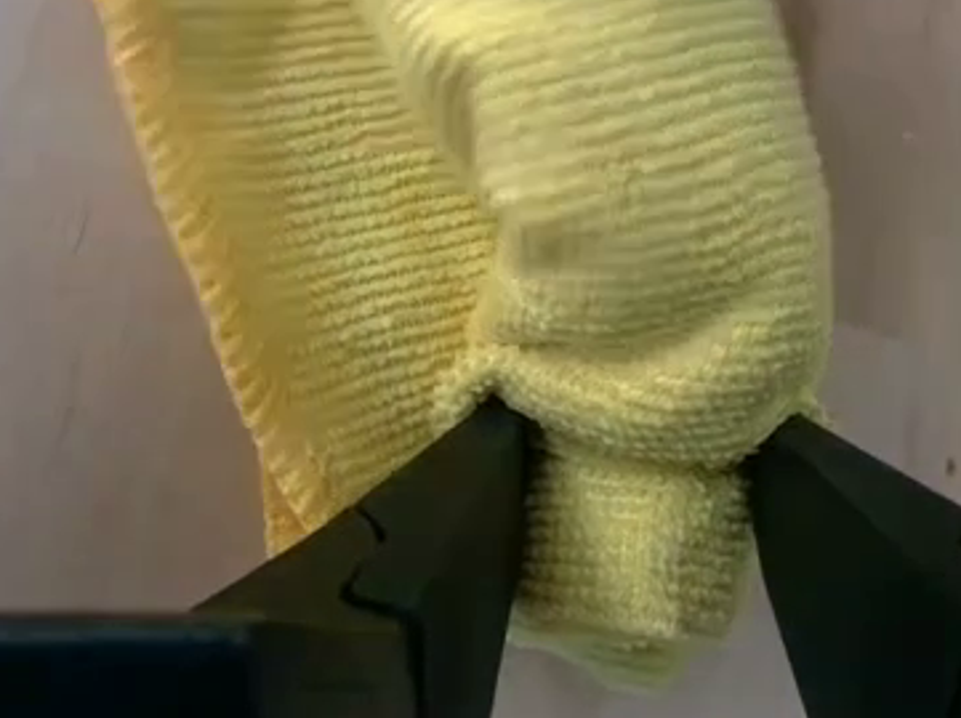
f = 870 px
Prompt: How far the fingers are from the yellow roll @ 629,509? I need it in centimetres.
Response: approximately 1.7 centimetres

